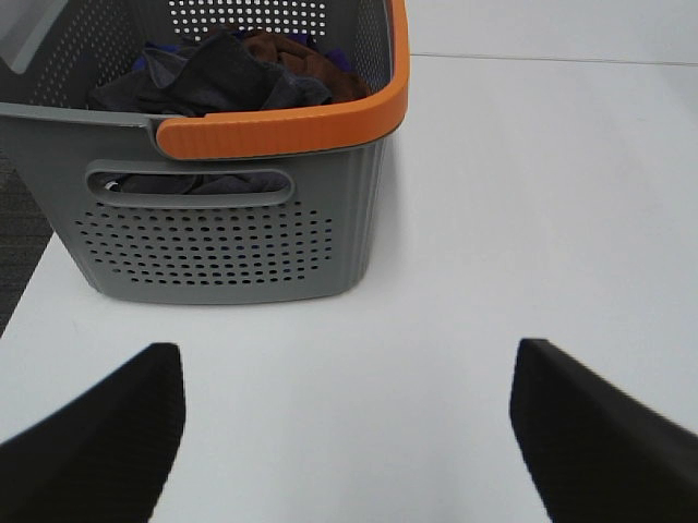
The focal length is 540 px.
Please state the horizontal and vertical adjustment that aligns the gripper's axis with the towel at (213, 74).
left 10.1 cm, up 4.1 cm
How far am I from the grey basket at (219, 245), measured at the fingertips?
26.4 cm
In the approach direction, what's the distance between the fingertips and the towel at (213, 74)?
34.9 cm
